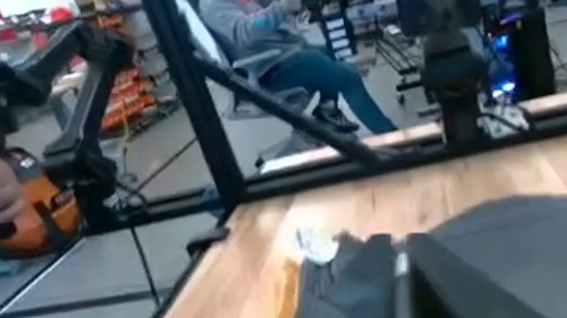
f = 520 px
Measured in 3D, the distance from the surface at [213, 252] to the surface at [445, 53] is 0.42 m.
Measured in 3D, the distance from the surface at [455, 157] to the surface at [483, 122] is 0.07 m.
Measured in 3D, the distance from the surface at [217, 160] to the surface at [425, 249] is 0.75 m.
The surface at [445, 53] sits 0.65 m from the camera.
